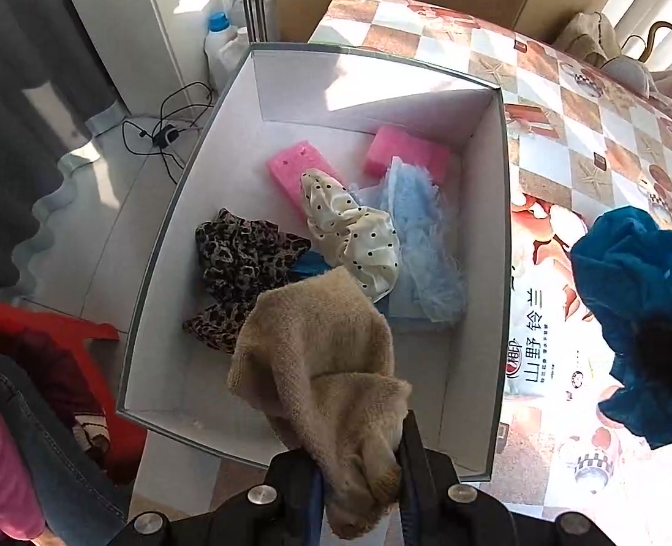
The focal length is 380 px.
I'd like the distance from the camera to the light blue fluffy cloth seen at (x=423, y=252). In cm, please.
Approximately 26.4 cm

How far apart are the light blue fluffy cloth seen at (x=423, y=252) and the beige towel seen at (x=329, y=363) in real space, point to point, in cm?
Approximately 17.9 cm

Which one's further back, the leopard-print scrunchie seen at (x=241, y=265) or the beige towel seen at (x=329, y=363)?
The leopard-print scrunchie

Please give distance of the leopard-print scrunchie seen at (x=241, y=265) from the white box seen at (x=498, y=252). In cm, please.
Approximately 16.5 cm

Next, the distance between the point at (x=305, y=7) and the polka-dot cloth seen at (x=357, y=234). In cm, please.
Approximately 90.2 cm

